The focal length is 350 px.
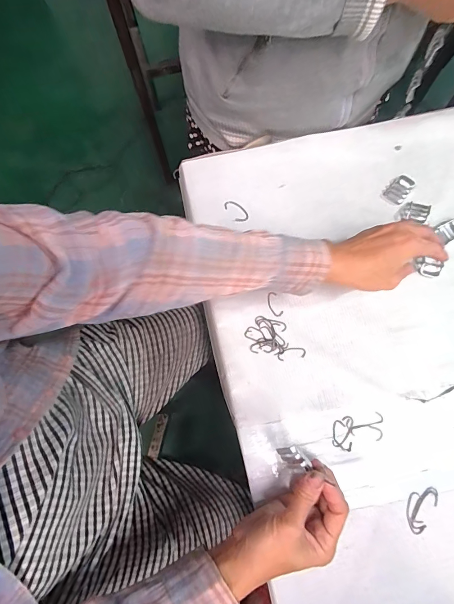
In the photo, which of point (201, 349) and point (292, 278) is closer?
point (292, 278)

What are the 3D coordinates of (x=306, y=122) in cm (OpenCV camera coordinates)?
(10.9, -24.5, 48.2)

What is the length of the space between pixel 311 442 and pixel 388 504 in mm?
98

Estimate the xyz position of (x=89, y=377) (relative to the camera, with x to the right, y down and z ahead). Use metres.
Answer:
(-0.176, 0.098, 0.451)

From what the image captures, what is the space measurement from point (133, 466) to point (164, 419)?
23.72 inches

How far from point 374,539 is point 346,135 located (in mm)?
507

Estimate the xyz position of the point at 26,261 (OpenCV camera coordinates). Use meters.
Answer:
(-0.129, -0.026, 0.229)

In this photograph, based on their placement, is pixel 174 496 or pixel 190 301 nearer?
pixel 190 301

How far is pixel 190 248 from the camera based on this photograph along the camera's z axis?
29.5cm

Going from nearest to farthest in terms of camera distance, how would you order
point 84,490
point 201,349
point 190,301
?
point 190,301
point 84,490
point 201,349

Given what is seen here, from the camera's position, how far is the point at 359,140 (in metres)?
0.498

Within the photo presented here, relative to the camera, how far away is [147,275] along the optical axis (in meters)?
0.290

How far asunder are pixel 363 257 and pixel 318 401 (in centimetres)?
16.9

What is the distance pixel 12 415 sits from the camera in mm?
344

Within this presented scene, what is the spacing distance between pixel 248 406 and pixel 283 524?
4.94 inches

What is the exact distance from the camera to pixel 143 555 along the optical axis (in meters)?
0.423

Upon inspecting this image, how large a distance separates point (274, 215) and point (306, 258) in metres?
0.164

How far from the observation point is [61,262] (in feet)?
0.777

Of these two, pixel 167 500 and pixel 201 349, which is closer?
pixel 167 500

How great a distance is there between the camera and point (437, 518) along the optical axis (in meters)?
0.355

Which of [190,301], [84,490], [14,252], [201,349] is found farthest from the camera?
[201,349]

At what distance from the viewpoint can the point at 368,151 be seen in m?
0.491

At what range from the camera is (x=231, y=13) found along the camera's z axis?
309mm
